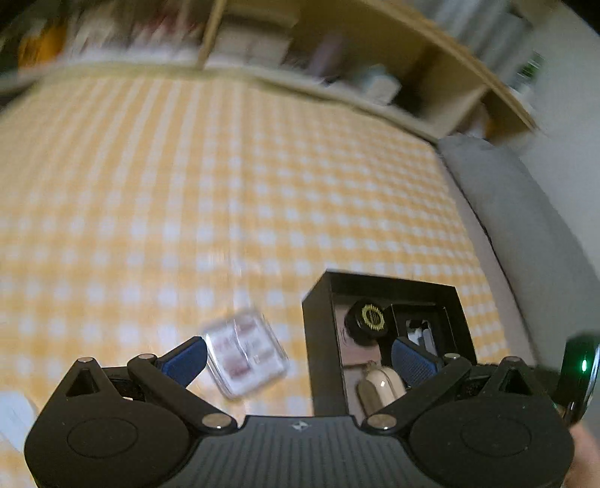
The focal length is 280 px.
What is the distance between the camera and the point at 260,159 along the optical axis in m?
0.395

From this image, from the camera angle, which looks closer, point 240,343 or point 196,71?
point 240,343

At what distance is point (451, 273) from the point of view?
0.448m

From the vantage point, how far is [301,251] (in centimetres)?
35.0

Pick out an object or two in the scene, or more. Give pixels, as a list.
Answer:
- clear case [246,357]

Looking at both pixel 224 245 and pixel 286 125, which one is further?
pixel 286 125

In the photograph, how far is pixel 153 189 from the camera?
0.301 m

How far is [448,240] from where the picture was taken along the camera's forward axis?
0.497m

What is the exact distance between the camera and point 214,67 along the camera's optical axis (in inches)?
17.28

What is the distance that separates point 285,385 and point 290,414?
0.099 feet

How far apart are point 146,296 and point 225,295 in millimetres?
83

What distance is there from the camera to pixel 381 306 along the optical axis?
31.4 cm

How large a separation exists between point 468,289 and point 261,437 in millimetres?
511

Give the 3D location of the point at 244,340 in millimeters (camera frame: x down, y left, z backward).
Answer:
(65, 53, -269)

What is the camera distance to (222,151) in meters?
0.369

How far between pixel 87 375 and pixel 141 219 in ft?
0.825

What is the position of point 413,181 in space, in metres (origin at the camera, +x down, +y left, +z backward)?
(-0.198, -0.245, -0.540)

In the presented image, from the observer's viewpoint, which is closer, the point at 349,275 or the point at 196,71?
the point at 349,275
